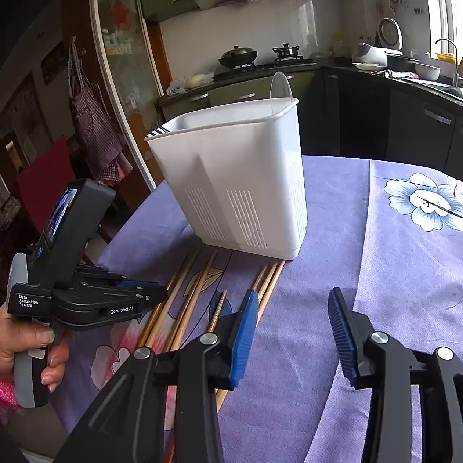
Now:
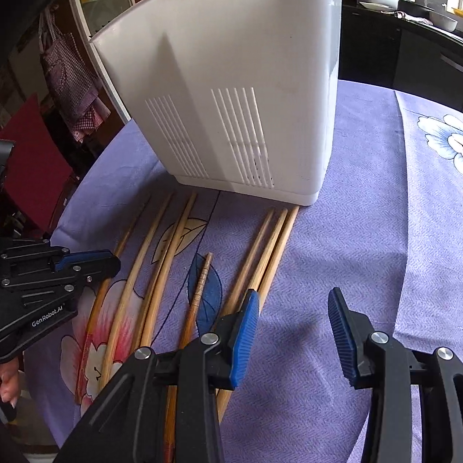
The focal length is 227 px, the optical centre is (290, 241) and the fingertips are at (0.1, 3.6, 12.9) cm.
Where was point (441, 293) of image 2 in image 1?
[386, 314]
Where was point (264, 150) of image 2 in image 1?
[259, 226]
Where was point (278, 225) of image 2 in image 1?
[270, 273]
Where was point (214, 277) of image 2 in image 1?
[228, 305]
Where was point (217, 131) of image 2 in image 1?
[230, 213]
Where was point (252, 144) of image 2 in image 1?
[251, 221]
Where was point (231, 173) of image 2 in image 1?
[240, 239]
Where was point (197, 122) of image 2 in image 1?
[219, 207]
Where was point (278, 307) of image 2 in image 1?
[269, 324]
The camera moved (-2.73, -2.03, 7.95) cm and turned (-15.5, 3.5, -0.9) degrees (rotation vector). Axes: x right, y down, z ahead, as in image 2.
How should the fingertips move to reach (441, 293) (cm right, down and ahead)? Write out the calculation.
Same point in image 1: (386, 314)
Lens distortion: too large to triangulate
Depth ~ 12.9 cm
Right of the camera ~ 10.5 cm
Down from the camera ~ 3.6 cm
Offset = (right, down, depth) - fingertips = (10.5, 3.6, 12.9) - (0.1, 3.6, 12.9) = (10.4, 0.0, 0.0) cm
Would the fingertips close on that exact spot? no
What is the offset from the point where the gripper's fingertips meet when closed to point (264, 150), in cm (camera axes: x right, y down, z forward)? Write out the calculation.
Same point in image 1: (259, 226)
Lens distortion: small
Corrected for the turn = (259, 226) rotated by (15.5, -3.5, 0.9) degrees = (243, 160)
Parallax in x = 243 - 264 = -21 px
Pixels from centre = 243 - 290 = -47 px
Depth = (focal length * move right - pixels from centre * move ahead) / parallax = (227 * (-2.73) - (-47) * 7.95) / (-21) = (-619.71 - (-373.65)) / (-21) = -246.06 / (-21) = 11.7 cm
Right of the camera ~ -1.4 cm
Down from the camera ~ -5.0 cm
Offset = (right, down, depth) - fingertips = (-1.4, -5.0, 11.7) - (0.1, 3.6, 12.9) = (-1.5, -8.6, -1.2) cm
Would the fingertips close on that exact spot? no
